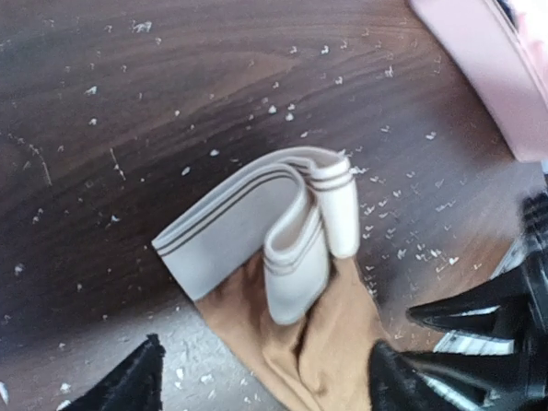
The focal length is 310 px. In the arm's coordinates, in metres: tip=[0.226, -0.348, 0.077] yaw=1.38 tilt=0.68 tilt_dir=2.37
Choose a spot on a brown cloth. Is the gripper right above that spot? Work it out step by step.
Brown cloth: pixel (311, 362)
Where the gripper would land: (214, 311)
Offset right in the picture ~ 0.047 m
Offset up in the picture ~ -0.030 m
Picture right, in the arm's axes = (cos(yaw), sin(yaw)) = (cos(1.38), sin(1.38)) = (0.190, 0.982)
Picture up, in the arm's axes = (-sin(yaw), cos(yaw)) = (-0.982, 0.190)
Move = offset right * picture right + offset up * picture up = 0.047 * (0.190, 0.982) + (-0.030) * (-0.982, 0.190) = (0.038, 0.040) m
Target = tip + move = (0.226, -0.348) + (0.038, 0.040) = (0.264, -0.308) m
Distance to move = sqrt(0.038**2 + 0.040**2) = 0.055 m
Lined up (within 0.02 m)? 0.055 >= 0.02, so no
